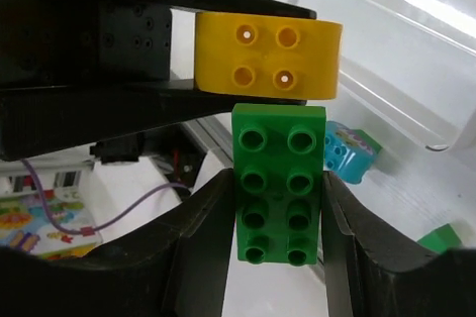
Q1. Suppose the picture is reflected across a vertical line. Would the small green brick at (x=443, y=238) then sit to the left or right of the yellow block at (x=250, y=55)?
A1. Left.

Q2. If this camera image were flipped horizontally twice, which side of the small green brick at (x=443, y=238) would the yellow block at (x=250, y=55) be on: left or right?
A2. Left.

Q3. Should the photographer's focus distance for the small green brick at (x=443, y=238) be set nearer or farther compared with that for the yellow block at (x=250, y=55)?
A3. Farther.

